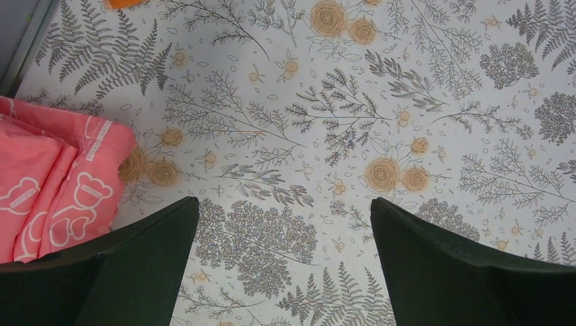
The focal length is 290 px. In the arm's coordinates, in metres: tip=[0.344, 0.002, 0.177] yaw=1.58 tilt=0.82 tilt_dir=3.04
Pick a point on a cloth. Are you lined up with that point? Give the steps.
Cloth: at (64, 147)
Where the gripper would land if lowered straight down: (269, 175)
Error right in the picture ≈ -0.176 m
Error up in the picture ≈ 0.029 m
Picture right, in the arm's axes = (cos(yaw), sin(yaw)) = (cos(1.58), sin(1.58)) = (-0.009, 1.000)
Picture up, in the arm's axes = (-sin(yaw), cos(yaw)) = (-1.000, -0.009)
Move = error right × picture right + error up × picture up = -0.176 × (-0.009, 1.000) + 0.029 × (-1.000, -0.009) = (-0.027, -0.176) m
New position = tip + move = (0.344, 0.002) + (-0.027, -0.176) = (0.317, -0.174) m
Length of the move = √((-0.027)² + (-0.176)²) = 0.178 m
Lined up (within 0.02 m)? 0.178 ≥ 0.02, so no
